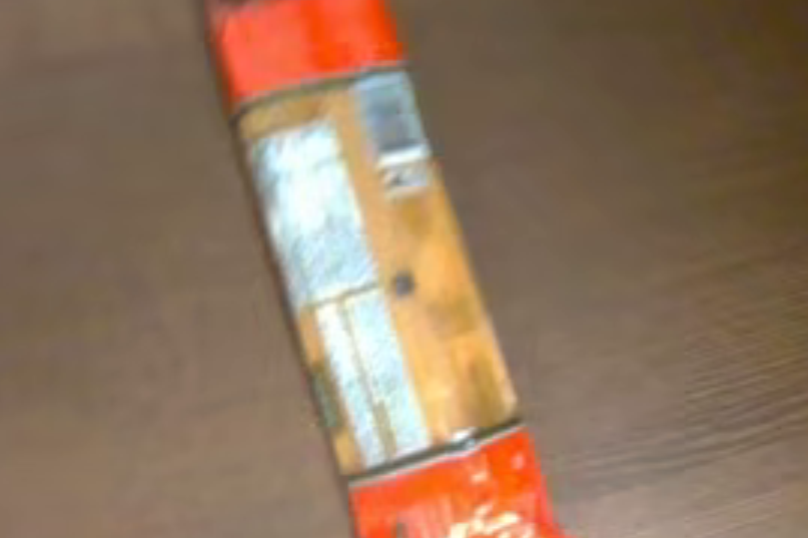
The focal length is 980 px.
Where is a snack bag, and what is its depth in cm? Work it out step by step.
Location: (437, 455)
Endpoints: (288, 309), (468, 258)
Span in the image = √((468 - 288)² + (309 - 258)²) = 187 px
Physical span ≈ 8.7 cm
Depth = focal length · physical span / span in the image = 980 · 8.7 / 187 = 45.6 cm
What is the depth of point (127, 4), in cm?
48.7
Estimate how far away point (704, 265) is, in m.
0.51
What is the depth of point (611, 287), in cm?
50.0
